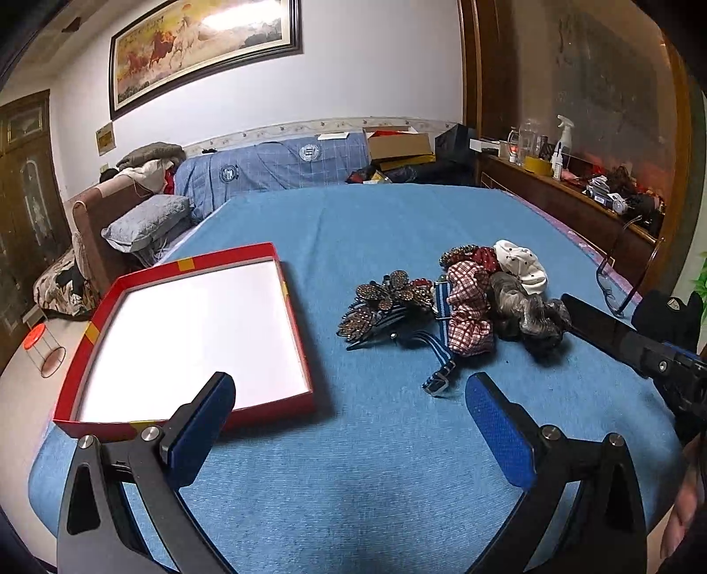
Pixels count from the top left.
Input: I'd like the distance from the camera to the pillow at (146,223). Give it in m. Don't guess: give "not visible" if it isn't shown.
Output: about 1.23 m
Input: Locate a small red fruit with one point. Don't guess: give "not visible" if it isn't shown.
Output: not visible
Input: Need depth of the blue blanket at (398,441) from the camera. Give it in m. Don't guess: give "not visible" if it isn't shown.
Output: about 0.17 m
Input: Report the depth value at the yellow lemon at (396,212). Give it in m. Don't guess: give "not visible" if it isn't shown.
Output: not visible
